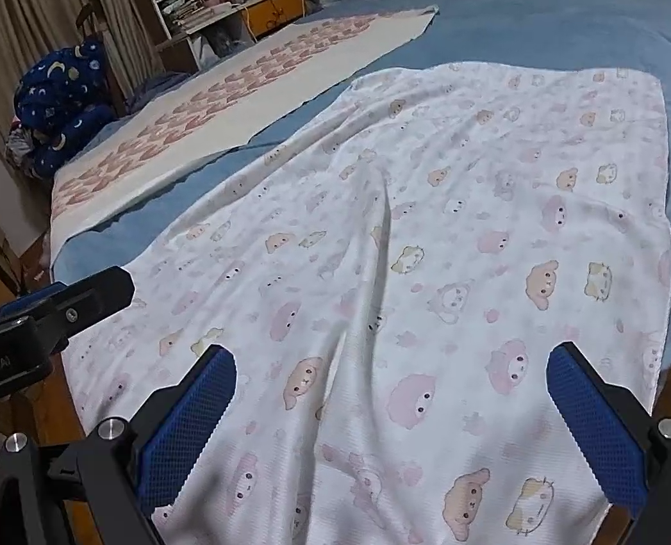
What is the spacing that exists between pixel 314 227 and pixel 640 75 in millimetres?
510

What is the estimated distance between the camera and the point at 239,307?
0.313 meters

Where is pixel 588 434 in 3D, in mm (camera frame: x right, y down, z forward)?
(64, 45, 82)

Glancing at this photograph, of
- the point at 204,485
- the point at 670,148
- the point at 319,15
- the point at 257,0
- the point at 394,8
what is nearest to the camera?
the point at 204,485

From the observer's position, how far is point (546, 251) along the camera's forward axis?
25.0 cm

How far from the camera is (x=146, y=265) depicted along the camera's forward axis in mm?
444

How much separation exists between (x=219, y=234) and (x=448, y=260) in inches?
10.86

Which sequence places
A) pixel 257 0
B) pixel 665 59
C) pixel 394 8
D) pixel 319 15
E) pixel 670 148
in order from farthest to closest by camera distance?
pixel 257 0 > pixel 319 15 > pixel 394 8 > pixel 665 59 > pixel 670 148

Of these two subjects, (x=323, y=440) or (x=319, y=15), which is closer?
(x=323, y=440)

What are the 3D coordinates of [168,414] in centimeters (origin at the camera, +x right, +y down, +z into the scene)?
(-4.2, 3.6, 8.9)

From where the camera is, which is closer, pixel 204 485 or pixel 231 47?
pixel 204 485

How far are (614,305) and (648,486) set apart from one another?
19.3 cm

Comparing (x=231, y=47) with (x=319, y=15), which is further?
(x=231, y=47)

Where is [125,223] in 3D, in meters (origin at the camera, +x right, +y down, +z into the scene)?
(-0.331, -0.068, 0.555)

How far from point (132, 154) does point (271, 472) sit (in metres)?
0.950

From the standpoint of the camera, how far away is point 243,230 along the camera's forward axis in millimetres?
438

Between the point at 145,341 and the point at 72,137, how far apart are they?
5.642ft

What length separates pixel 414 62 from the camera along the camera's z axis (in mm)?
715

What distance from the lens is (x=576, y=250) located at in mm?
240

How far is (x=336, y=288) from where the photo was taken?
29.5 cm

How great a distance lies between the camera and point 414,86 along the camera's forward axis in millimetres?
564

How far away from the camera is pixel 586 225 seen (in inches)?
9.96

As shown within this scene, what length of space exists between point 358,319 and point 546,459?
0.141 meters
